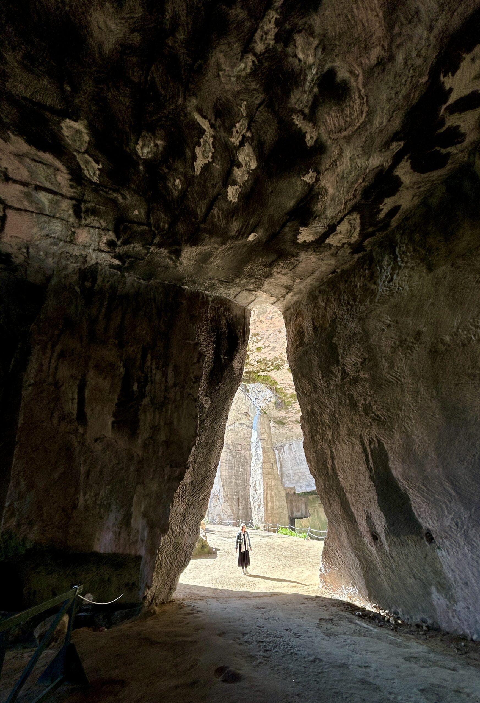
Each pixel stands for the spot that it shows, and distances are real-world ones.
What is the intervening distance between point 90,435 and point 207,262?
1.92m

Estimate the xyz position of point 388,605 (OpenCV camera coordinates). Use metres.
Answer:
(1.38, 2.37, 3.18)

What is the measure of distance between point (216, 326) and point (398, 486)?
239cm

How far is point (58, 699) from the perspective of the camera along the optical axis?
1686 millimetres

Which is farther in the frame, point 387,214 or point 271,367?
point 271,367

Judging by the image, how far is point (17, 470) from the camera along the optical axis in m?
2.59

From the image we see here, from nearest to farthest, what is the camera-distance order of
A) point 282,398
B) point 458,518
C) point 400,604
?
point 458,518 < point 400,604 < point 282,398

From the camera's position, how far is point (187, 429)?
340 centimetres

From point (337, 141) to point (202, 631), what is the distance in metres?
3.71

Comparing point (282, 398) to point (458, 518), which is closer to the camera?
point (458, 518)

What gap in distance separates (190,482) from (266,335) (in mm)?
3040

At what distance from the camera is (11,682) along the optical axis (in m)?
1.83

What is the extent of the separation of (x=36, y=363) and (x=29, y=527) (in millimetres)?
1255

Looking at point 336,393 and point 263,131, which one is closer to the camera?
point 263,131

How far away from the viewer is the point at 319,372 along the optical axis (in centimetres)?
371

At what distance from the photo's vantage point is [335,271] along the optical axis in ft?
11.6

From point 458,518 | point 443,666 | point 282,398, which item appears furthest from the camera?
point 282,398

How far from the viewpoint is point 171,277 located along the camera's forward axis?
11.7ft

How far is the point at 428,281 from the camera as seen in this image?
2.59 metres

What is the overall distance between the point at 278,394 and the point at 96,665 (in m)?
6.72

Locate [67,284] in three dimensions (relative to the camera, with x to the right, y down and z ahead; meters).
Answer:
(-1.61, -0.63, 3.19)

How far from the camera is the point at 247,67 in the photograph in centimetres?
189

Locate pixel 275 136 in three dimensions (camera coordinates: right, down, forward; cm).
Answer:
(24, -141, 224)
